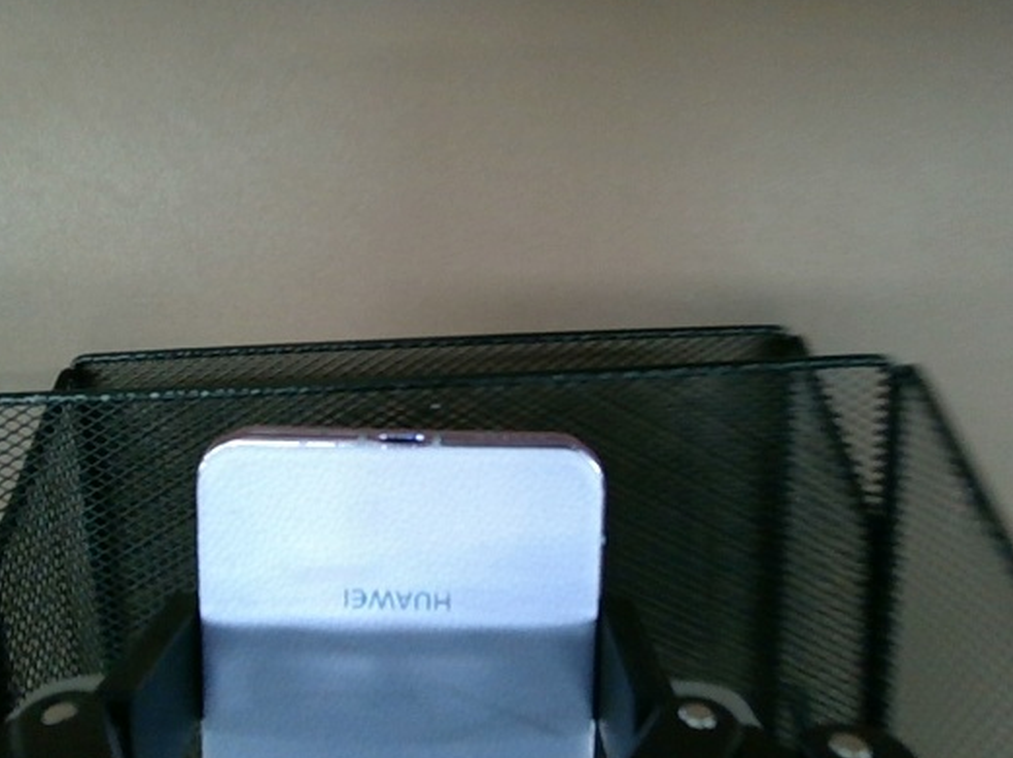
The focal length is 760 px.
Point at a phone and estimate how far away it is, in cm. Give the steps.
Position in the image: (399, 582)
Opposite edges: (203, 620), (595, 620)
Size in the image = 595 − 203 = 392 px
Physical size ≈ 7.3 cm
Depth = focal length × physical size ÷ size in the image = 760 × 7.3 ÷ 392 = 14.2 cm
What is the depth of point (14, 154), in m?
0.241
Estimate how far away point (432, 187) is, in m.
0.247
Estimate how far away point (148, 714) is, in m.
0.121
